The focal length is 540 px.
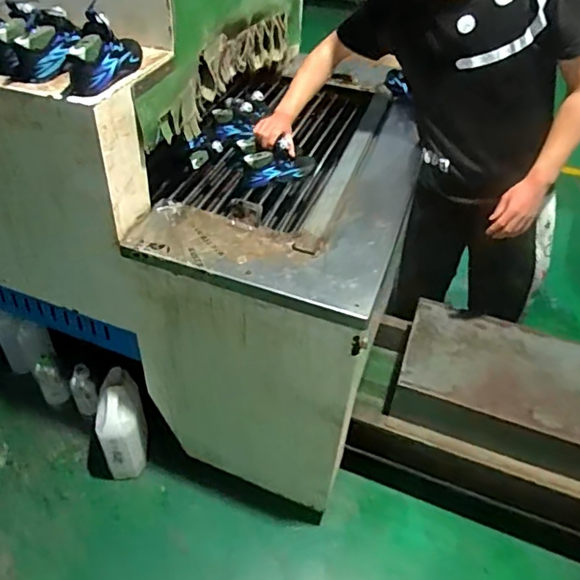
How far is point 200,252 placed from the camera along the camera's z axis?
104.4cm

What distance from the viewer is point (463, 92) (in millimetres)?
1227

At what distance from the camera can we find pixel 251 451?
1406mm

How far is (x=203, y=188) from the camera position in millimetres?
1302

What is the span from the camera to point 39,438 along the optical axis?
5.341 ft

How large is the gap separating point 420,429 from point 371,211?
621 millimetres

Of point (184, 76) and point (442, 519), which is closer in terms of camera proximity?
point (184, 76)

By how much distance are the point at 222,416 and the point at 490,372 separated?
0.676 m

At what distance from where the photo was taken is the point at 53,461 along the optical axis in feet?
5.189

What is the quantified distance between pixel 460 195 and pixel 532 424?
56.3 cm

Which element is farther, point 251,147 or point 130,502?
point 130,502

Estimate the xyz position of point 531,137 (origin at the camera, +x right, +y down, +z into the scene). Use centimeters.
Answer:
(54.0, -34.7, 124.2)

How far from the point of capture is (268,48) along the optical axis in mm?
1510

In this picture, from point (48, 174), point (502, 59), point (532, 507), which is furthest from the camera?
point (532, 507)

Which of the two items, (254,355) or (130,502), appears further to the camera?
(130,502)

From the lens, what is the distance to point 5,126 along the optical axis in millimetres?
945

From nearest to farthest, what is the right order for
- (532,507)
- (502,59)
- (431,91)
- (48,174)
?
(48,174)
(502,59)
(431,91)
(532,507)

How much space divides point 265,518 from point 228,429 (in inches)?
12.95

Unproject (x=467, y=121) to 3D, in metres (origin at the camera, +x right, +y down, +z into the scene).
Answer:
(0.415, -0.399, 1.279)

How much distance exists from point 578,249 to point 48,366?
216.7cm

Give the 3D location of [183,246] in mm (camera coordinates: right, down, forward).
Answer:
(-213, -87, 1059)

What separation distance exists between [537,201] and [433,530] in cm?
95.3

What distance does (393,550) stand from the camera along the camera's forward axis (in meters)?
1.578
